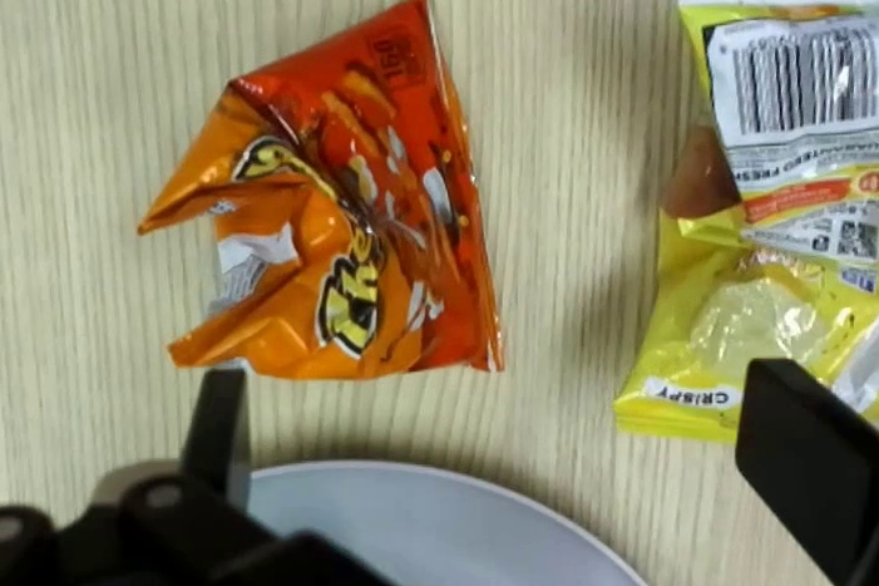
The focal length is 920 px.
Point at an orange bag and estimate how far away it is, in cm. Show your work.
Pixel: (322, 171)
Edges: (279, 60), (339, 376)
Span in the image = sqrt((339 - 279)**2 + (376 - 60)**2) = 322 px
Real span ~ 8.7 cm
Distance from the camera = focal length * real span / span in the image = 920 * 8.7 / 322 = 24.9 cm
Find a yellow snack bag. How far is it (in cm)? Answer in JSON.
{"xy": [874, 77], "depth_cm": 22.6}
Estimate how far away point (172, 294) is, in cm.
30.4
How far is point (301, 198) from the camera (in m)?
0.243
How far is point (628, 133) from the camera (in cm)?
29.1
